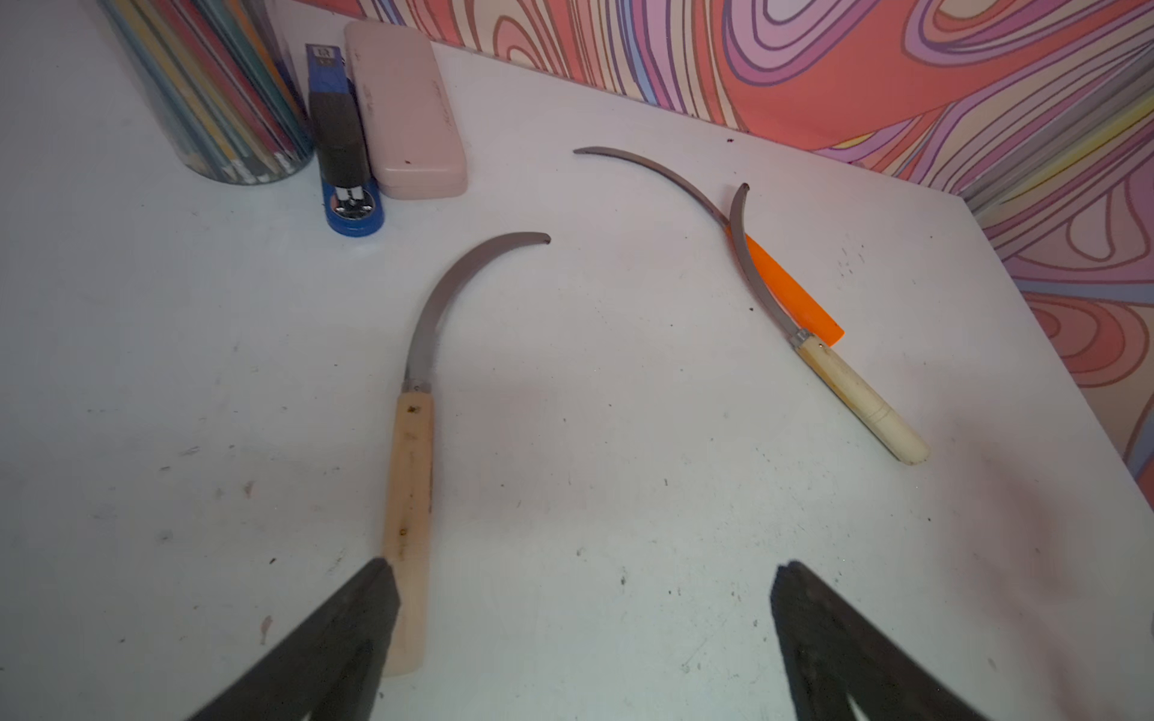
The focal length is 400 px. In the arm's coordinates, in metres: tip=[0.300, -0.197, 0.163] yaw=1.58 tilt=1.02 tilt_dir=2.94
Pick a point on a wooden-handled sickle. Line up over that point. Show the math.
Wooden-handled sickle: at (409, 493)
Where the gripper would land: (489, 592)
Offset right in the picture ≈ -0.049 m
Offset up in the picture ≈ 0.041 m
Picture right, in the arm's axes = (cos(yaw), sin(yaw)) = (cos(1.58), sin(1.58)) = (-0.009, 1.000)
Picture up, in the arm's axes = (-sin(yaw), cos(yaw)) = (-1.000, -0.009)
Move = offset right × picture right + offset up × picture up = -0.049 × (-0.009, 1.000) + 0.041 × (-1.000, -0.009) = (-0.041, -0.049) m
Target = tip + move = (0.300, -0.197) + (-0.041, -0.049) = (0.259, -0.246) m
Distance to move = √((-0.041)² + (-0.049)²) = 0.064 m
Lined up before moving (within 0.02 m)? 0.064 ≥ 0.02, so no
